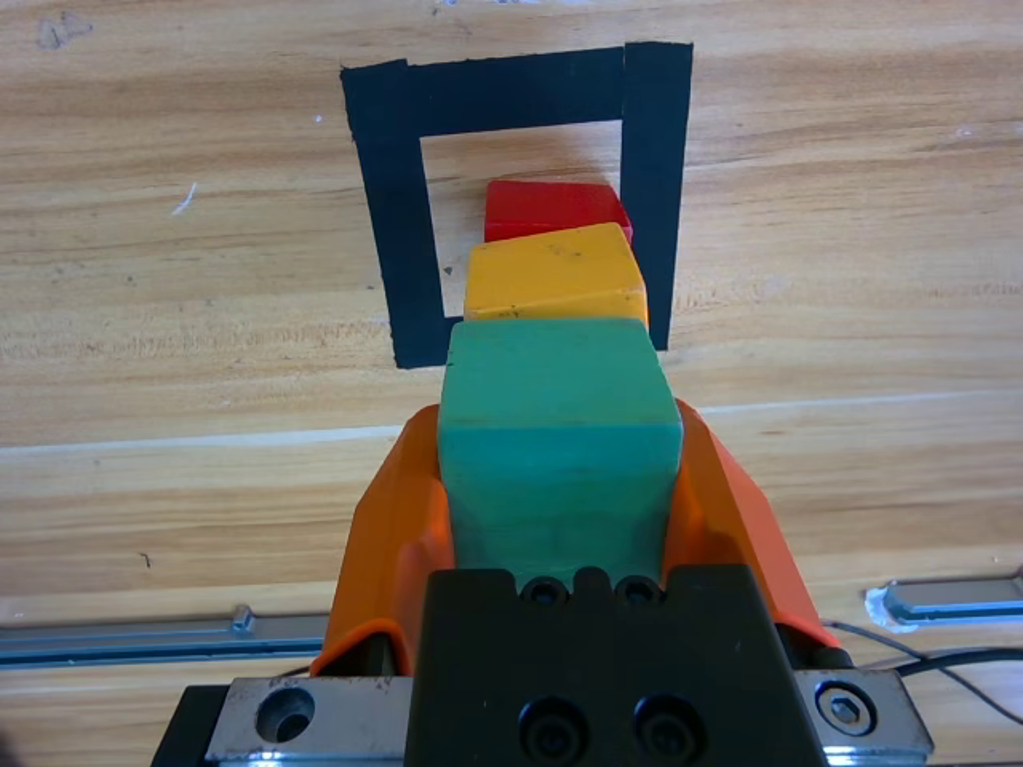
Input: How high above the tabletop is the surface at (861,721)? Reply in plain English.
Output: Its height is 16.7 cm.
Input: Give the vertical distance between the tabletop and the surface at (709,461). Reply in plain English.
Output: It's 12.0 cm up.
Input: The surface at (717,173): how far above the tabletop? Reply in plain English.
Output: Its height is 0.0 cm.
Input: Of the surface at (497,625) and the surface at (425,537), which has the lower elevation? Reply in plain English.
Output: The surface at (425,537) is lower.
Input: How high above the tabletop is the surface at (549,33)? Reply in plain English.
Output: It's 0.0 cm up.
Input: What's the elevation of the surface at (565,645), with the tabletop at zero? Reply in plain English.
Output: Its height is 16.3 cm.
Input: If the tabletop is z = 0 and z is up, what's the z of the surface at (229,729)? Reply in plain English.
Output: Its height is 16.6 cm.
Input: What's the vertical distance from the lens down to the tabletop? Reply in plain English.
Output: The camera is at 20.4 cm.
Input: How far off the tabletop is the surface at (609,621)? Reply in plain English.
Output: It's 16.0 cm up.
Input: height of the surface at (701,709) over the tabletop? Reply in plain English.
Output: Its height is 17.1 cm.
